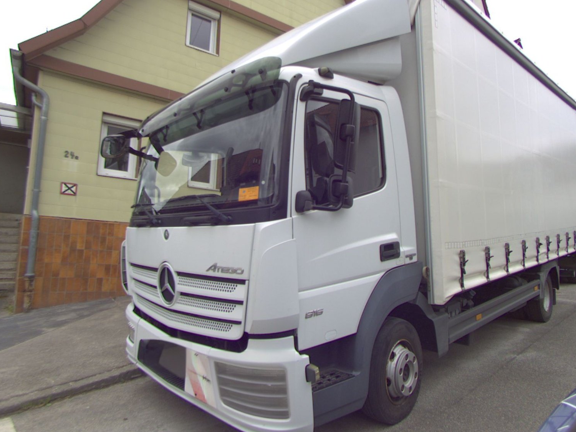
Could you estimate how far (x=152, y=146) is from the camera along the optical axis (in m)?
3.77

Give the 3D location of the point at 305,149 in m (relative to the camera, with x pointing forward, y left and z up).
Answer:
(2.21, -0.10, 0.37)

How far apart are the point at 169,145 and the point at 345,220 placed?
2.19 meters

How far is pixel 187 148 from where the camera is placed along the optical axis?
4.03 m

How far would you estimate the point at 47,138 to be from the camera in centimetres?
647

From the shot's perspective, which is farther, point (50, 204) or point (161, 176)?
point (50, 204)

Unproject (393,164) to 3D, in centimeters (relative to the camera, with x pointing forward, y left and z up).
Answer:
(299, -81, 38)

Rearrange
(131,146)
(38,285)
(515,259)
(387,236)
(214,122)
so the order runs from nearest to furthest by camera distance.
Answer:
(387,236), (214,122), (131,146), (515,259), (38,285)

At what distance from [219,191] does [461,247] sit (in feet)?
6.91

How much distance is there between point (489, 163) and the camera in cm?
391

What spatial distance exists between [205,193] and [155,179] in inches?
55.2

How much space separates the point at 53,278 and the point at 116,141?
4.41 m

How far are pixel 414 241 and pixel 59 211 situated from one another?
6138 mm

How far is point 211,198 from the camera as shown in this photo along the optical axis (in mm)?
2521

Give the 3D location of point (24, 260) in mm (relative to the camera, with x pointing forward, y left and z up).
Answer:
(6197, 4429, -722)

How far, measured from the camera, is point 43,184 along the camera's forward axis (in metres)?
6.43

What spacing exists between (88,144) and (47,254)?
203 cm

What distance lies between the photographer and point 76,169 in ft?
22.1

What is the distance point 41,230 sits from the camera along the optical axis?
632 centimetres

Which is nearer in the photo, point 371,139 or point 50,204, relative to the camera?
point 371,139

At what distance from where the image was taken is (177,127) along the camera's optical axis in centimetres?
333

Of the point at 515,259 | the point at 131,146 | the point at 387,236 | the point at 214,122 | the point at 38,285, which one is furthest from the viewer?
the point at 38,285

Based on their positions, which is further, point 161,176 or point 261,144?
point 261,144
